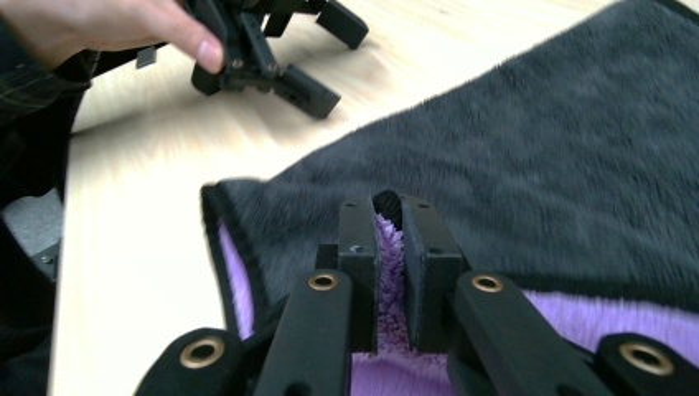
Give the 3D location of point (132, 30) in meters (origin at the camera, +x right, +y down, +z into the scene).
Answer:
(-0.140, -0.108, 0.230)

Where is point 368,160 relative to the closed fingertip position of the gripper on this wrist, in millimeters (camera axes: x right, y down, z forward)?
(1, -26, 75)

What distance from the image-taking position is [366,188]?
17.6cm

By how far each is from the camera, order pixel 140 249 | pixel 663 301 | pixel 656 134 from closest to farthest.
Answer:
pixel 663 301, pixel 656 134, pixel 140 249

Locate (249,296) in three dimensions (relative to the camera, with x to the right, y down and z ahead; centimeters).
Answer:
(-4.3, 4.2, 15.4)

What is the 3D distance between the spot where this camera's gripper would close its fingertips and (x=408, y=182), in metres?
0.068

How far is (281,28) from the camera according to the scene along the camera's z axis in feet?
0.951

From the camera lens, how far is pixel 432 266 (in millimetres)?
73

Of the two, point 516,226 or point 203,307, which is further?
point 203,307

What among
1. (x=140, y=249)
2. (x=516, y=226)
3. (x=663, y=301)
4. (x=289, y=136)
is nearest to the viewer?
(x=663, y=301)

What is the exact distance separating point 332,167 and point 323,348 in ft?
0.467

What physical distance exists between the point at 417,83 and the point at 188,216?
0.177 meters

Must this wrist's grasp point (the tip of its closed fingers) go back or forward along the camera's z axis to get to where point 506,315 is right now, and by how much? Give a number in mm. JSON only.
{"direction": "back", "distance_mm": 54}

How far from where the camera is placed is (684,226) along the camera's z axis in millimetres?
138

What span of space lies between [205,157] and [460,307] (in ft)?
0.757

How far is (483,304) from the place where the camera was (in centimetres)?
6.1

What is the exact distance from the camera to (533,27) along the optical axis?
267mm

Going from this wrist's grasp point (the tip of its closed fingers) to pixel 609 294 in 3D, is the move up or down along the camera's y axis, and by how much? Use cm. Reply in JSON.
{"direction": "down", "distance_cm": 2.2}

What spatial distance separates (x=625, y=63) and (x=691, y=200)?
0.091 m

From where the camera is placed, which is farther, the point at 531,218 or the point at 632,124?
the point at 632,124

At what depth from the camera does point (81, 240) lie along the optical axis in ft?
0.739

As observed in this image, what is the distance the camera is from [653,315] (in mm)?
98

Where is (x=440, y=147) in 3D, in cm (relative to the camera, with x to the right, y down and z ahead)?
(4.8, -2.6, 18.7)

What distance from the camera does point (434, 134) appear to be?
0.193 meters

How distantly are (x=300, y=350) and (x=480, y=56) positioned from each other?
0.261 metres

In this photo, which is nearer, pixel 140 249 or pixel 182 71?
pixel 140 249

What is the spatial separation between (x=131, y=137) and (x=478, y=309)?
320 millimetres
